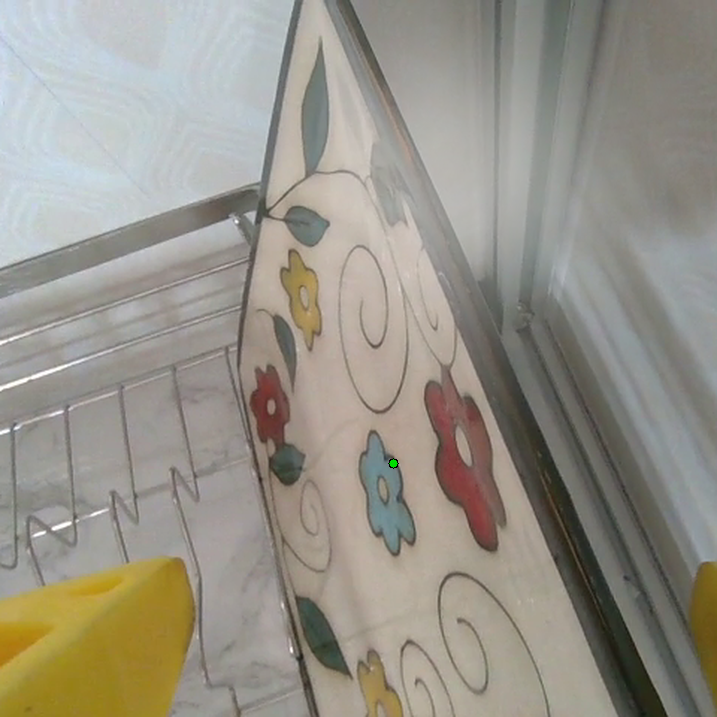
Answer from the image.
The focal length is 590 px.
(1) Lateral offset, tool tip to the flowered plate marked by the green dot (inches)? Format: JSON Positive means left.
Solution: {"left_in": 0.5}
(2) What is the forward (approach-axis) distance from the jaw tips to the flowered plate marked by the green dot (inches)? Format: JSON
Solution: {"estimate_in": 2.5}
